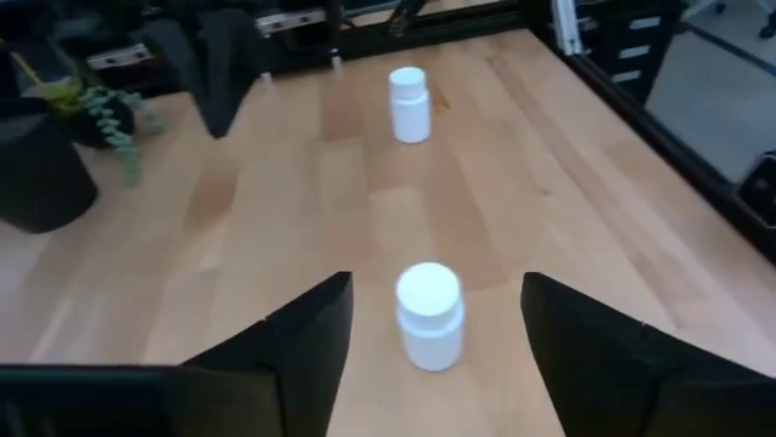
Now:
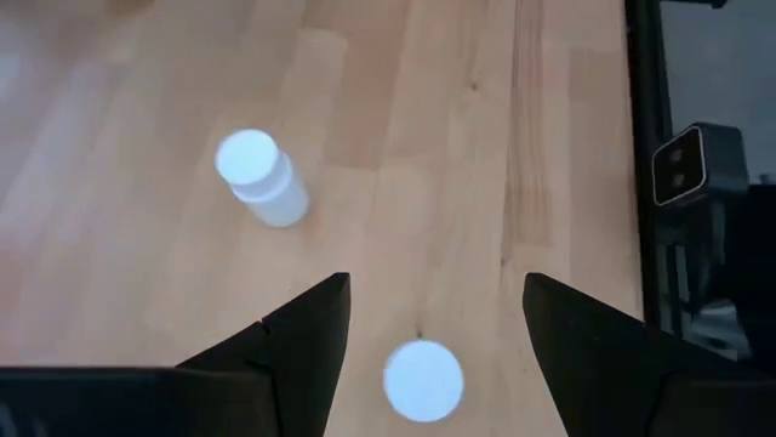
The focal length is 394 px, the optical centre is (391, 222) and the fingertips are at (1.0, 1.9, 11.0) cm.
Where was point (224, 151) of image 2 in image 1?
[403, 285]
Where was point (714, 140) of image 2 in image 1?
out of view
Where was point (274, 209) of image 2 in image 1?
[437, 347]
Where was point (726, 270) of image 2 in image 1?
out of view
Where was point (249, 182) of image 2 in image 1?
[436, 313]
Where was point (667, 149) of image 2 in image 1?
[748, 183]
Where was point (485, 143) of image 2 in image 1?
[586, 231]
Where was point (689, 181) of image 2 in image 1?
out of view
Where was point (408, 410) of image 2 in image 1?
out of view
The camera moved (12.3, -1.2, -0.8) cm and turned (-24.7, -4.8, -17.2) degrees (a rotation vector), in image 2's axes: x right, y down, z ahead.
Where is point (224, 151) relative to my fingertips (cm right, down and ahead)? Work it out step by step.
Same point in image 1: (403, 285)
Lens distortion: small
With the camera's turn undone = (403, 285) rotated by (24.7, 4.8, 17.2) degrees = (443, 120)
Parallax in x = 443 - 224 = 219 px
Pixels from centre = 443 - 391 = 52 px
Depth = (focal length * move right - pixels from centre * move ahead) / parallax = (394 * 12.3 - 52 * (-0.8)) / 219 = (4846.2 - (-41.6)) / 219 = 4887.8 / 219 = 22.3 cm
Right of the camera = (x - centre x) * depth / focal length = (224 - 391) * 22.3 / 394 = -9.5 cm
Down from the camera = (y - centre y) * depth / focal length = (151 - 222) * 22.3 / 394 = -4.0 cm
From the fingertips = (right, down, depth) - fingertips = (-9.5, -4.0, 22.3) - (1.0, 1.9, 11.0) = (-10.5, -5.9, 11.3) cm
Is that point where the fingertips would close? no
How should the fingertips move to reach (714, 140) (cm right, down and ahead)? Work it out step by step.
Same point in image 1: out of view, so can't triangulate
Depth by eye ≈ 22.9 cm
Right of the camera ≈ 19.0 cm
Down from the camera ≈ -4.9 cm
From the fingertips = (right, down, depth) - fingertips = (19.0, -4.9, 22.9) - (1.0, 1.9, 11.0) = (18.0, -6.8, 11.9) cm
Is that point where the fingertips would close? no
